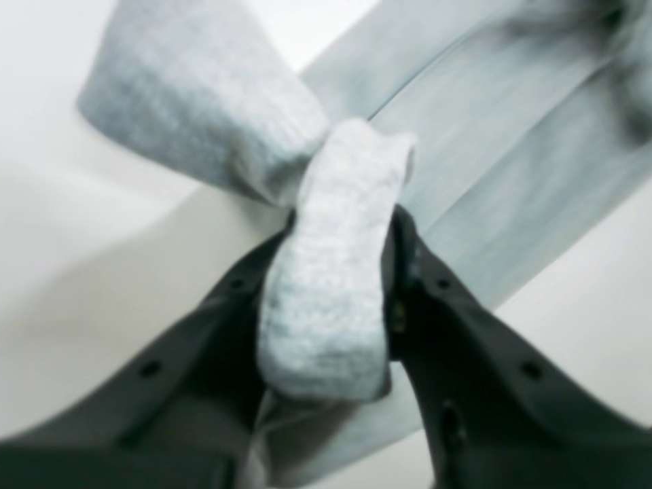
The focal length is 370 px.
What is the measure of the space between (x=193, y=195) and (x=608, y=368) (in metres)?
0.272

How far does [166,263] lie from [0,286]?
0.107 meters

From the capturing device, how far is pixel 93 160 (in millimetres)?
223

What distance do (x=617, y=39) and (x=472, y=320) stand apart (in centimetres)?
21.1

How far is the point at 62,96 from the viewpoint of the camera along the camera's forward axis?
0.732 feet

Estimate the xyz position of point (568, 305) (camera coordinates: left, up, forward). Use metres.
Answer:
(-0.147, -0.037, 0.214)

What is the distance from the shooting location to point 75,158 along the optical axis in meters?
0.224

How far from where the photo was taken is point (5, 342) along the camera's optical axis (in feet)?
0.773

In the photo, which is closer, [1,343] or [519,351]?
[519,351]

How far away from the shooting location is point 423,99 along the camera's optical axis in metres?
0.187

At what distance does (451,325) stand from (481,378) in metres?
0.013

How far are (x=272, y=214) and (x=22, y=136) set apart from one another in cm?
15.8

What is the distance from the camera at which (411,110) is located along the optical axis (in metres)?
0.187

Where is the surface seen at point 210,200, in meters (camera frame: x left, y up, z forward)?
(0.066, 0.025, 0.217)

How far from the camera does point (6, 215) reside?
231mm

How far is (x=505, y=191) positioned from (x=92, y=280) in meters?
0.241

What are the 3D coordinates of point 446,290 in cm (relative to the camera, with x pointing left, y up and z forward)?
(-2.7, -1.0, 8.2)

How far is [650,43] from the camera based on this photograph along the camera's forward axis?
0.180m

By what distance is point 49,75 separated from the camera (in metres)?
0.223

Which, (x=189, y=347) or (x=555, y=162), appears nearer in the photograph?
(x=189, y=347)

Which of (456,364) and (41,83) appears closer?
(456,364)
